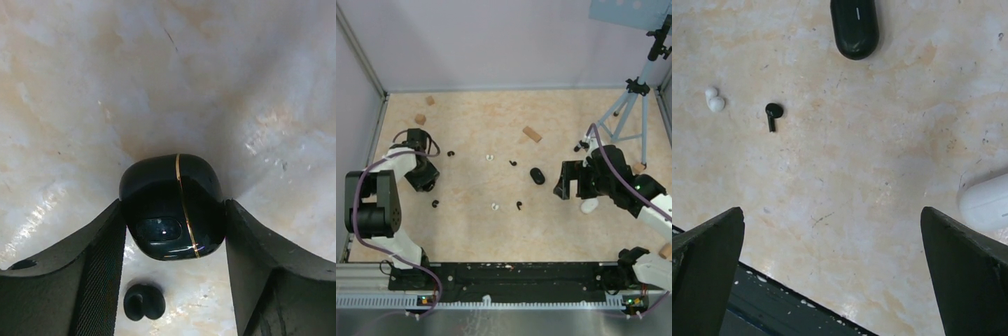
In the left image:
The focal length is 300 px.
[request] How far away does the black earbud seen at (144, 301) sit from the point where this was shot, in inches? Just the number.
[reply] 7.0
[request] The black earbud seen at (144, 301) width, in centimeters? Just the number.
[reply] 2.5
